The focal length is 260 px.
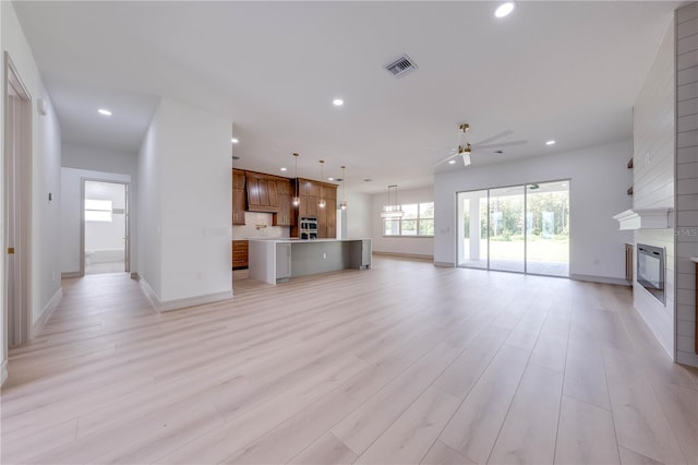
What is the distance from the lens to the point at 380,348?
237 centimetres

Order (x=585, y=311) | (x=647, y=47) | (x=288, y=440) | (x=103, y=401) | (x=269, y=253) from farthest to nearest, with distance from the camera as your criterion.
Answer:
(x=269, y=253) > (x=585, y=311) > (x=647, y=47) > (x=103, y=401) > (x=288, y=440)

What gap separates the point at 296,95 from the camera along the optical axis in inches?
135

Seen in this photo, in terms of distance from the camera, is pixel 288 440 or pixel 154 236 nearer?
pixel 288 440

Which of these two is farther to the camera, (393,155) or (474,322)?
(393,155)

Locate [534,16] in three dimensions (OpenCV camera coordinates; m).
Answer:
(1.56, -1.80, 2.17)

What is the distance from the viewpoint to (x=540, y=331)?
2783mm

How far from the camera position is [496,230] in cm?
704

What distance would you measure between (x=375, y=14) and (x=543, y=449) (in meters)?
3.08

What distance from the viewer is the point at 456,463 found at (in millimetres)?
1193

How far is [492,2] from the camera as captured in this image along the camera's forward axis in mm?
2025

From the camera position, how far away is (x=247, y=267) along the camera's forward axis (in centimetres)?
782

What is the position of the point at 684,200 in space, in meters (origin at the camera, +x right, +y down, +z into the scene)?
(2.82, -0.27, 2.17)

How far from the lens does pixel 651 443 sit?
1.32 meters

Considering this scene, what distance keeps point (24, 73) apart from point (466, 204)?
27.9 ft

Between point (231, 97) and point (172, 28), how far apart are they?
1211 millimetres

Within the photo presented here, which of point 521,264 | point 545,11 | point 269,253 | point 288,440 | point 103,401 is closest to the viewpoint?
point 288,440

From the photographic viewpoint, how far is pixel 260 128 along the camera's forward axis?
457 cm

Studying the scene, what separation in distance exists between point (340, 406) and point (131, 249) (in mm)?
6820

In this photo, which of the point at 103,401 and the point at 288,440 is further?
the point at 103,401

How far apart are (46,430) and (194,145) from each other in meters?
3.40

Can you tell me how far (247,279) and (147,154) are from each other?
304cm

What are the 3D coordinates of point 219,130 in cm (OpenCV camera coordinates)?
(-202, -159, 404)
